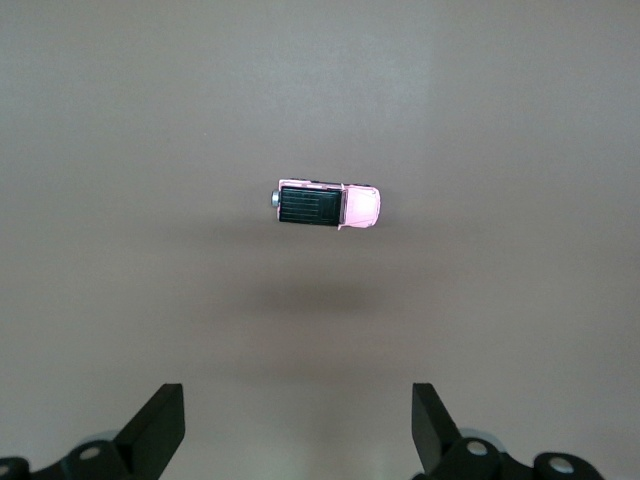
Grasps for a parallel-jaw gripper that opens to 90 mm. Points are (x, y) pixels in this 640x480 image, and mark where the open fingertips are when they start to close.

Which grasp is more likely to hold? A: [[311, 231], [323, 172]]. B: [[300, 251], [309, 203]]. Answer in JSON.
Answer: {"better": "A", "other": "finger_hits_object"}

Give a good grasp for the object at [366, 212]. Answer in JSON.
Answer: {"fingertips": [[323, 230], [328, 175]]}

